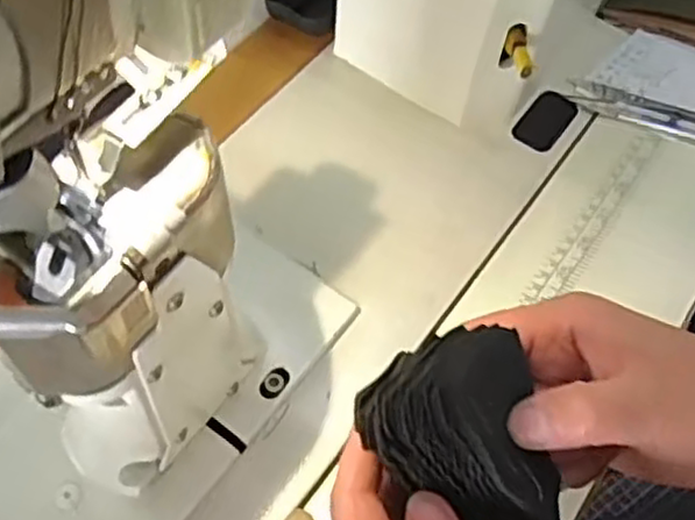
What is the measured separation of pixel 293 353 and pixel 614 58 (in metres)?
0.32

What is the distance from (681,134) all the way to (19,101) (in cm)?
44.3

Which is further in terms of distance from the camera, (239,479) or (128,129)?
(239,479)

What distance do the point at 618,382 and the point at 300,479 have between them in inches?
7.26

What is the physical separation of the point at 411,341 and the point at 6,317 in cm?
24.4

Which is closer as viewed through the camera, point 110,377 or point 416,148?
point 110,377

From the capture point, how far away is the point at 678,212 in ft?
1.54

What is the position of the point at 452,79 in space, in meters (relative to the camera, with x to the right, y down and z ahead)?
(0.066, -0.114, 0.490)

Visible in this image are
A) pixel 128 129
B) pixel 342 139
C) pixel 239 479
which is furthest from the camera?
pixel 342 139

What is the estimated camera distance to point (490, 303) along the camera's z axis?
447mm

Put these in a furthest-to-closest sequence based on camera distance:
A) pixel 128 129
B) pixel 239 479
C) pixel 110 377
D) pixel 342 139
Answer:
pixel 342 139 → pixel 239 479 → pixel 110 377 → pixel 128 129

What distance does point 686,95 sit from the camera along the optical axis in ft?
1.70

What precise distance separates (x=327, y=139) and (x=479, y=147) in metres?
0.10

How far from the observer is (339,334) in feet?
1.40

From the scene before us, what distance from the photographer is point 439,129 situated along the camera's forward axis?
51.4 centimetres

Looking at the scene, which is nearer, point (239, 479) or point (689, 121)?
point (239, 479)

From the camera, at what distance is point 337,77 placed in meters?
0.53

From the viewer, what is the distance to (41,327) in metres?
0.24

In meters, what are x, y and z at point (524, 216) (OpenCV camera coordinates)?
(0.109, -0.026, 0.476)

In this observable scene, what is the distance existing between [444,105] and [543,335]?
25.0cm

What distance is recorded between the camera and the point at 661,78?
53.2 centimetres

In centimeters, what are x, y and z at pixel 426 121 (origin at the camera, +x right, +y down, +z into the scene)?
(5.3, -9.2, 51.6)

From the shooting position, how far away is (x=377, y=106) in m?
0.52
